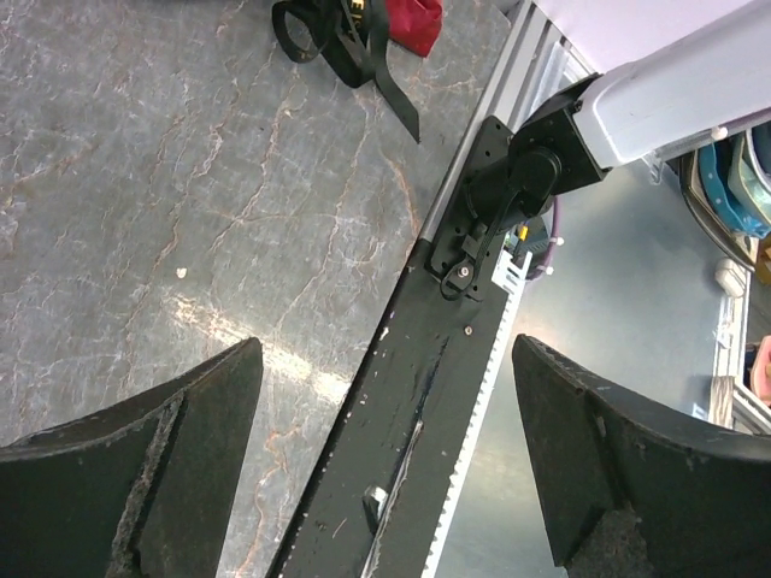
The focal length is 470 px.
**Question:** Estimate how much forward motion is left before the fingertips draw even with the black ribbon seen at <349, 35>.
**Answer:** Around 34.6 cm.

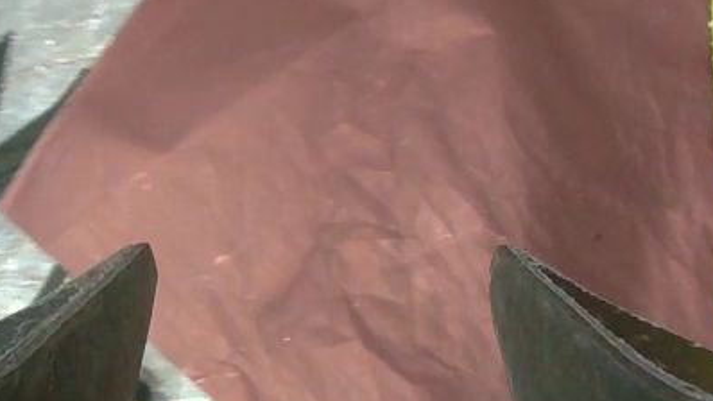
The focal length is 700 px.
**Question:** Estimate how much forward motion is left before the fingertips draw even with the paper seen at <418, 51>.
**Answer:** Around 13.2 cm.

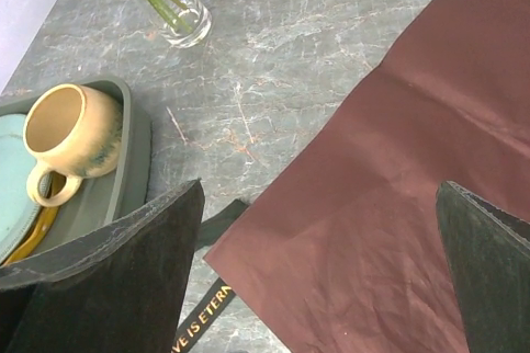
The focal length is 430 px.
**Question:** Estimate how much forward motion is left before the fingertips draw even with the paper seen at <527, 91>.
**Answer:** Around 19.7 cm.

